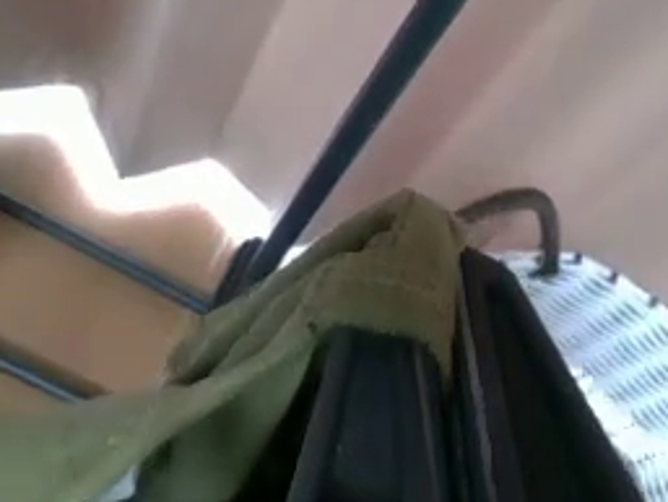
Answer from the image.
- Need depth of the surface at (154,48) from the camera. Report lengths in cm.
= 84.4
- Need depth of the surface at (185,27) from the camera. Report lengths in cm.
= 80.7
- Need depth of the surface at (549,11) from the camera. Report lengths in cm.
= 64.3
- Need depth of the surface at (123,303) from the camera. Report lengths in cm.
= 91.0
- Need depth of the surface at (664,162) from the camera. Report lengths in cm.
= 72.9
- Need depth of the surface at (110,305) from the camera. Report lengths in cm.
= 90.6
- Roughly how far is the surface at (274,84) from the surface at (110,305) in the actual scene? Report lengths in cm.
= 29.3
